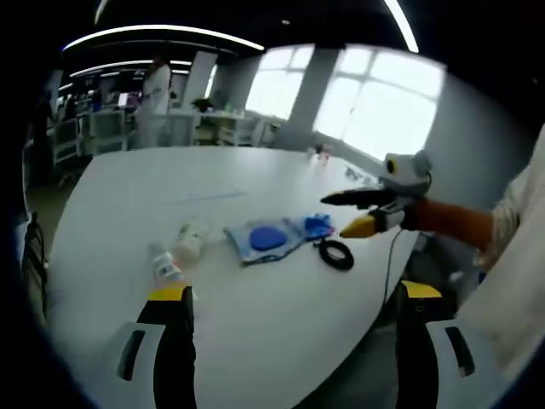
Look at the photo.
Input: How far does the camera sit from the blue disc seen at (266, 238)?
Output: 46.1 cm.
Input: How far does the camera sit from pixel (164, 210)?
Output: 42.5 cm.
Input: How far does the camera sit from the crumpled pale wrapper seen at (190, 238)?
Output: 31.7 cm.
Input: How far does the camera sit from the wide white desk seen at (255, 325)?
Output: 26.8 cm.
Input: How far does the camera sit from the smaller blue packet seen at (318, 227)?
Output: 57.4 cm.
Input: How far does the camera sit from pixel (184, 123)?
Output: 106.6 cm.
